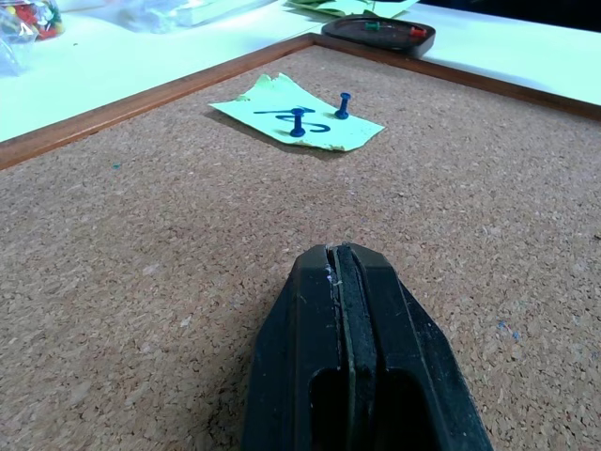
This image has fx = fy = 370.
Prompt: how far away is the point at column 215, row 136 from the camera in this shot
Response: 18.1 centimeters

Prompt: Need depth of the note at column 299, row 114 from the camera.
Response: 19.0 centimeters

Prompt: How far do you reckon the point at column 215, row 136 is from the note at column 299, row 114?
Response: 4.4 centimeters

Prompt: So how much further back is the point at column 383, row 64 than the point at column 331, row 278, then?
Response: 19.3 centimeters

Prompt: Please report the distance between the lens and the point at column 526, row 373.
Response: 9.6 centimeters

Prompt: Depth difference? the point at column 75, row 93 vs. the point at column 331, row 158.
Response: 5.8 centimeters

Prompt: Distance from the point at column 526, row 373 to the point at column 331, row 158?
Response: 11.2 centimeters

